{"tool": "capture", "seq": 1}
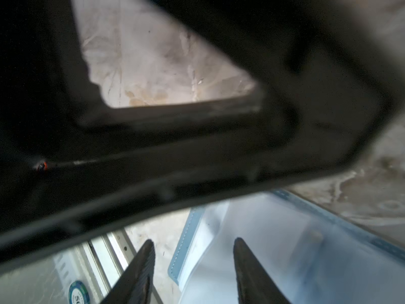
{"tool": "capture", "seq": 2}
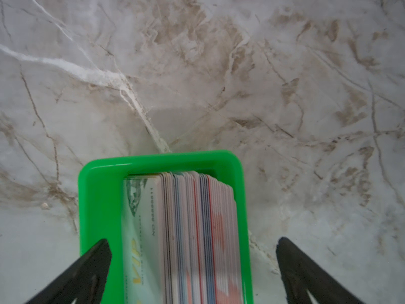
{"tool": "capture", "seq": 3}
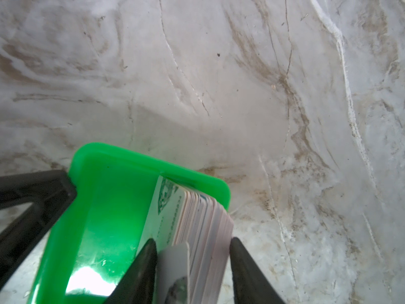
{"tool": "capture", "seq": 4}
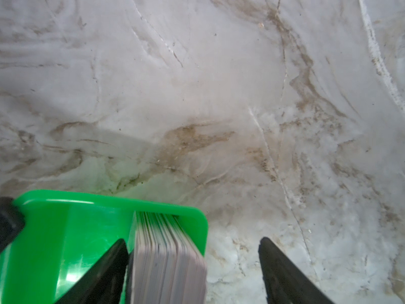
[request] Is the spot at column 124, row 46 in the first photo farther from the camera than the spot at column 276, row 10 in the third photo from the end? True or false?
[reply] True
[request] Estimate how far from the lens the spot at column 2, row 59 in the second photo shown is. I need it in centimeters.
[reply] Around 14.1 cm
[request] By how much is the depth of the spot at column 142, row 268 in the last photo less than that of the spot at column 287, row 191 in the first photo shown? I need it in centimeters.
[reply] 4.4 cm
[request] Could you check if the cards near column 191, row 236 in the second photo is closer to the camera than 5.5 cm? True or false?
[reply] False
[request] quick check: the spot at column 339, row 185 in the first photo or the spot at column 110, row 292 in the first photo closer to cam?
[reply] The spot at column 110, row 292 in the first photo
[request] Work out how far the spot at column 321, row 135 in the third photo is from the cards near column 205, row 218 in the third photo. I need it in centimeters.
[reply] Around 18.0 cm
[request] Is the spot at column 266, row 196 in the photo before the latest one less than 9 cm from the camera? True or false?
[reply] False
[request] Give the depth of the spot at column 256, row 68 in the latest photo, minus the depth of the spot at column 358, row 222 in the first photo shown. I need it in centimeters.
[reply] 4.8 cm
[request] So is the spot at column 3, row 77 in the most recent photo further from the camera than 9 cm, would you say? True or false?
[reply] True
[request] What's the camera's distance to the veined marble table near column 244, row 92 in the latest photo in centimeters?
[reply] Around 14.5 cm
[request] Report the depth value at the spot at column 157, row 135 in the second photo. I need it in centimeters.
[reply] Around 13.9 cm
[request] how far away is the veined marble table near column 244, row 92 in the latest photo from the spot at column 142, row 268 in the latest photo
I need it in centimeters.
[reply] Around 13.3 cm
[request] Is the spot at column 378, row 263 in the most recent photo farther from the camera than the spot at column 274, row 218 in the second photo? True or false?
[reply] True
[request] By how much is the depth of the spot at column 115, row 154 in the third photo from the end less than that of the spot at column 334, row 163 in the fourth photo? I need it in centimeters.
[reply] 2.1 cm
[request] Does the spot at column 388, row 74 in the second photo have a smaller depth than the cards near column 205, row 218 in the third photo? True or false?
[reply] False
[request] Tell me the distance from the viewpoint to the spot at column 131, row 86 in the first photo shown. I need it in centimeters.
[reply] Around 17.8 cm
